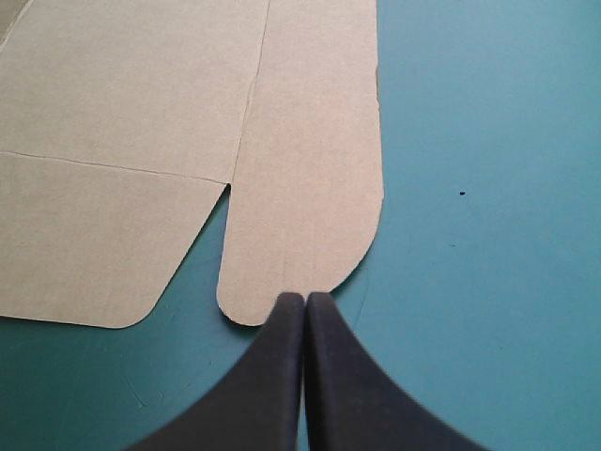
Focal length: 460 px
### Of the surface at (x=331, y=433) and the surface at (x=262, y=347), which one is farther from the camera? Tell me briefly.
Looks like the surface at (x=262, y=347).

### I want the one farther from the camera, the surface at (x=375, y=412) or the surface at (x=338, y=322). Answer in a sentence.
The surface at (x=338, y=322) is more distant.

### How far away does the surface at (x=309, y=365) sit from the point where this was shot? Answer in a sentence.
It's about 3.8 inches away.

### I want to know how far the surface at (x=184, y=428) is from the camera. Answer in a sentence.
I'd estimate 2.5 inches.

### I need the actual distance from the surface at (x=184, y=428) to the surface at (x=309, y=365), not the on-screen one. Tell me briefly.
approx 1.5 inches

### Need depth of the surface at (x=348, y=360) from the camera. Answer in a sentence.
It's 3.4 inches away.

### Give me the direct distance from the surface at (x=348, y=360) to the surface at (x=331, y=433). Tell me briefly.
Around 0.9 inches.

